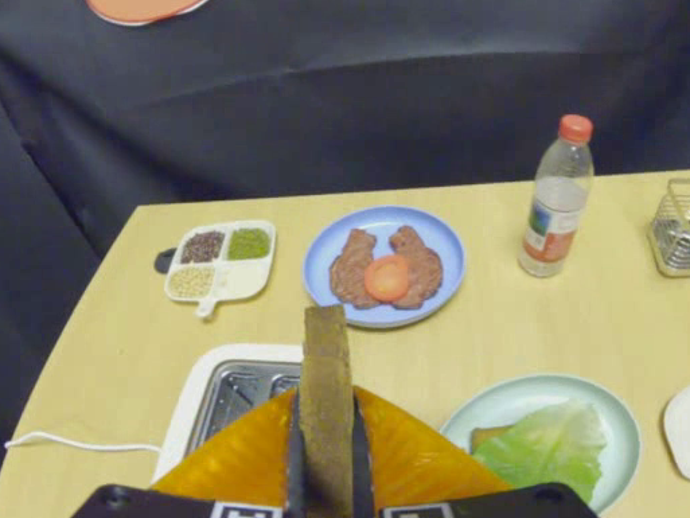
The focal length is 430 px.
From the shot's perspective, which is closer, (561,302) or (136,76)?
(561,302)

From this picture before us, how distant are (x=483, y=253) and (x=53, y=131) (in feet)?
2.698

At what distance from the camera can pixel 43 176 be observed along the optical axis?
73.3cm

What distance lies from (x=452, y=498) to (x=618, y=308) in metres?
0.490

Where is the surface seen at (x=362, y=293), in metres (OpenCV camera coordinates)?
(0.021, 0.049, 0.529)

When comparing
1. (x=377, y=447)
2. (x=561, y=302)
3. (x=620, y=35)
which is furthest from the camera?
(x=620, y=35)

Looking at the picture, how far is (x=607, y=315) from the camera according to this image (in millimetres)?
456

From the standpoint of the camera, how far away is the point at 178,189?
801 millimetres

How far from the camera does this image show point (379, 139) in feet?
2.383

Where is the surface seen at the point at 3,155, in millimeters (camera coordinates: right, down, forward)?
(-666, -201, 622)

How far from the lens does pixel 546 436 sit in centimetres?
34.3

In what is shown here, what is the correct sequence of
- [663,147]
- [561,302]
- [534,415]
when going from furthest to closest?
[663,147] > [561,302] > [534,415]

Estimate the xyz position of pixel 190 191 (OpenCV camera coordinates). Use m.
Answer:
(-0.303, -0.145, 0.802)

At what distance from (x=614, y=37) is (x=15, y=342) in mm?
1312

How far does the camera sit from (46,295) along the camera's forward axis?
0.768 meters

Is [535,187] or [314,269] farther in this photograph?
[314,269]

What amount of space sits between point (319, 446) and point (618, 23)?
793mm

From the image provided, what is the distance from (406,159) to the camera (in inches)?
29.75

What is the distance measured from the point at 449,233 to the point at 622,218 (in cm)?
28.2

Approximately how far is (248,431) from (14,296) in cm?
85.4

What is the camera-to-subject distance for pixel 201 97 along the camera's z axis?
65.8 centimetres

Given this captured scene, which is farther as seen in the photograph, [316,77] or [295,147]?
[295,147]

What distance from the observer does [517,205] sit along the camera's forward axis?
0.622 meters
